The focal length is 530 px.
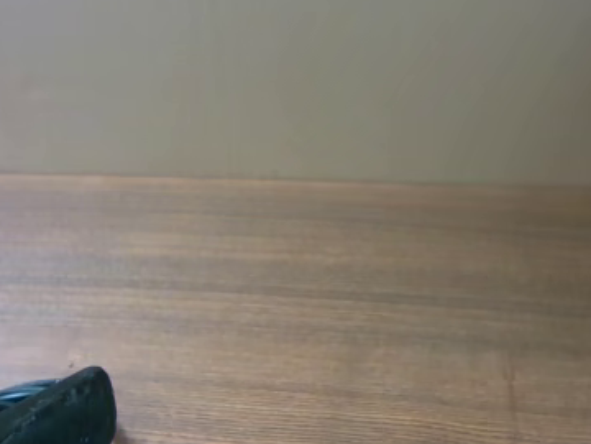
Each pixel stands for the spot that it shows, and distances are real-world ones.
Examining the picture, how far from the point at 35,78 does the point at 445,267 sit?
0.52 metres

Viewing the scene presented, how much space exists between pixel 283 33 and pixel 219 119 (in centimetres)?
12.6

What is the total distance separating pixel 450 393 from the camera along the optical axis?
13.02 inches

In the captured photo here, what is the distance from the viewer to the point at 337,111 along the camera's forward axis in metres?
0.59

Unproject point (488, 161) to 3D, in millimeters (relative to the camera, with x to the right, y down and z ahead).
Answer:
(220, -69, 583)

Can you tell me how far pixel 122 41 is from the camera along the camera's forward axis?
613 mm

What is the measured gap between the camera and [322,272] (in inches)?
18.32

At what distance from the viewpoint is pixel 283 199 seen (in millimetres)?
598

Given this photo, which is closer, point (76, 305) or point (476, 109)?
point (76, 305)

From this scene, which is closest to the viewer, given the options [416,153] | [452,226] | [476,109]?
[452,226]

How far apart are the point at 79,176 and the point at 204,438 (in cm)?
46.4

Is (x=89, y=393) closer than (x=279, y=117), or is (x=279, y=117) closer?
(x=89, y=393)

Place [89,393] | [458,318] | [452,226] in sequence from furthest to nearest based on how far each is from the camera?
[452,226] > [458,318] > [89,393]

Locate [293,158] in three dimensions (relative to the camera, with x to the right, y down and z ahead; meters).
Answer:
(-0.001, -0.075, 0.634)

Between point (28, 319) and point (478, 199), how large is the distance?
430mm

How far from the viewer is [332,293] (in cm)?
43.7

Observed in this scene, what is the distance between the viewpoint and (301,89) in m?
0.59

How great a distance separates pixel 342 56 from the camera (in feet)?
1.85

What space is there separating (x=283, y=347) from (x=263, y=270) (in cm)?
10.3

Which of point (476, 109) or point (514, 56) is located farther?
point (476, 109)

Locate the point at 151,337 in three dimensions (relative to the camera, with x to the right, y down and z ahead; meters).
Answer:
(-0.103, 0.084, 0.412)

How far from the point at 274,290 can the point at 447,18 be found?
32.3 centimetres

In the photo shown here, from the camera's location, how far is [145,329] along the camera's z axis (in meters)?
0.42
